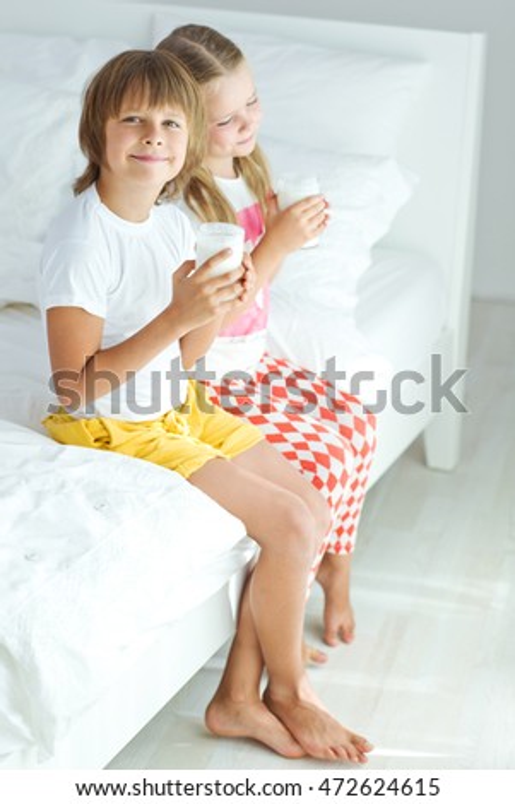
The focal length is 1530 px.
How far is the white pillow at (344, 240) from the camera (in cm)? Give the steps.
Opposite edges: (338, 153), (338, 310)
Real size ~ 29.8 cm
Apparent size = 310 - 153 = 157 px
Distance = focal length * real size / apparent size = 1530 * 29.8 / 157 = 290.4 cm
